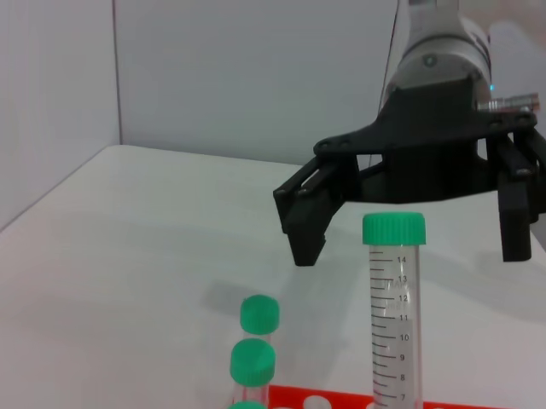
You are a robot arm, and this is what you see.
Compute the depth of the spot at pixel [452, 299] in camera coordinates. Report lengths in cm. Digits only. 49.5
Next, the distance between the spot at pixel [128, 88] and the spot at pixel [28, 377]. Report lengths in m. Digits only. 0.478
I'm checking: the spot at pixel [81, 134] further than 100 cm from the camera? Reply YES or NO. NO
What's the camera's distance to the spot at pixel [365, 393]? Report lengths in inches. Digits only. 15.0
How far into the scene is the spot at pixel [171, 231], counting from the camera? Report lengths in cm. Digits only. 55.9
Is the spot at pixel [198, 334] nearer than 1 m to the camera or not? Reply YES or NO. YES
